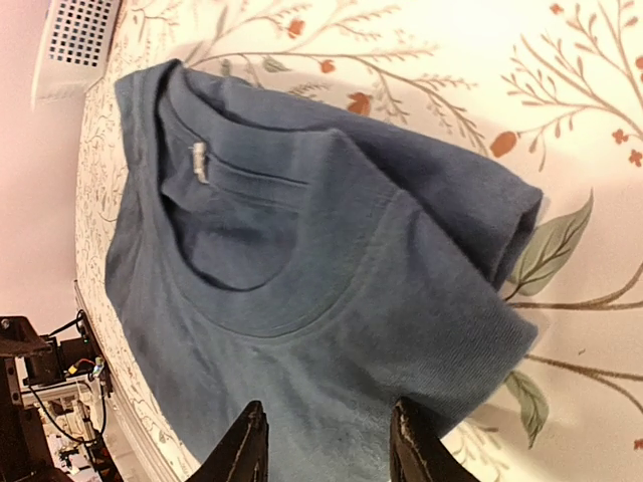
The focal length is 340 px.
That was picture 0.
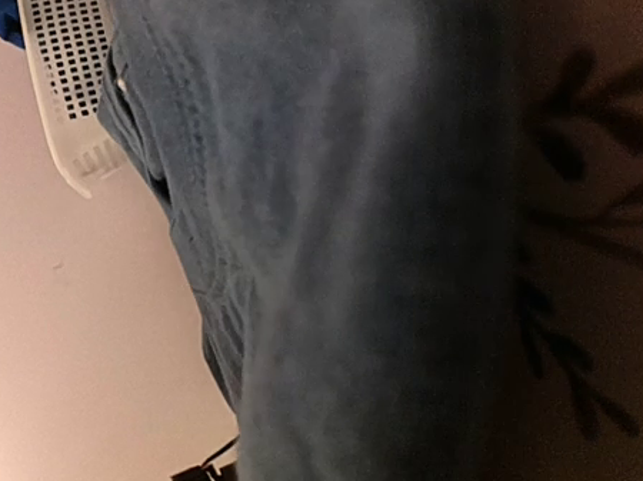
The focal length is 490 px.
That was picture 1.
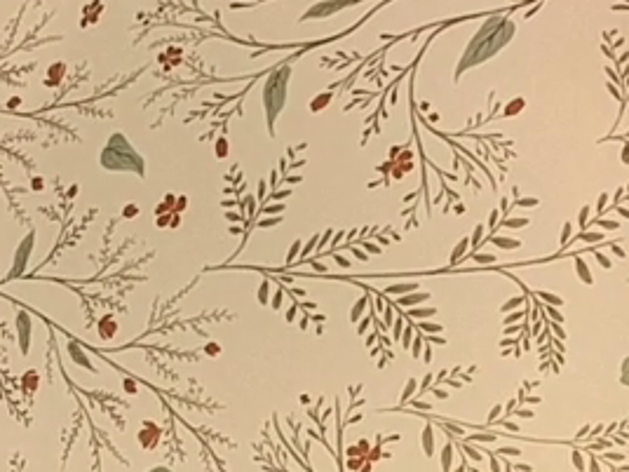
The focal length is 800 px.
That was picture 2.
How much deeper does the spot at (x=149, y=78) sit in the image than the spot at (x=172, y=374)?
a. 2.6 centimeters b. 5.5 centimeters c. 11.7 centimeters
b
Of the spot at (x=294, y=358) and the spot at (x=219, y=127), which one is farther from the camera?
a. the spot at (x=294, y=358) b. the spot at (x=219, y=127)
b
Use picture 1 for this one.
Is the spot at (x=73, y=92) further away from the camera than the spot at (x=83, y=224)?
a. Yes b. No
b
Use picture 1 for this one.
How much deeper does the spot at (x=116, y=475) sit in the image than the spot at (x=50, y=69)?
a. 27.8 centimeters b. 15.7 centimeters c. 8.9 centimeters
a
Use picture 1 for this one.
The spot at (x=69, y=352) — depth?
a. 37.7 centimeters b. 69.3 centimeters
b
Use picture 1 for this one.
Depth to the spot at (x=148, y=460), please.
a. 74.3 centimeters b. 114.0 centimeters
a
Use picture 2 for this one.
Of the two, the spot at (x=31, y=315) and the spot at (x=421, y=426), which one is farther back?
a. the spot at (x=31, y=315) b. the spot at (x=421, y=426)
a
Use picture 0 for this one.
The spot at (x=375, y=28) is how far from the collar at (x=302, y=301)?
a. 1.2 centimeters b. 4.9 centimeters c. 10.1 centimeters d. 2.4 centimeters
c
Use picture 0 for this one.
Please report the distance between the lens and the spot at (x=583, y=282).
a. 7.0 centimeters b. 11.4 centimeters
a
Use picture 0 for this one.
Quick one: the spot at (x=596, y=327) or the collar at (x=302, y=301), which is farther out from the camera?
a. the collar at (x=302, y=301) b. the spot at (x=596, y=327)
a
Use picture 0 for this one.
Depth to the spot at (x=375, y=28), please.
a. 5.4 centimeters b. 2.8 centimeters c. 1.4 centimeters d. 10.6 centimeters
d
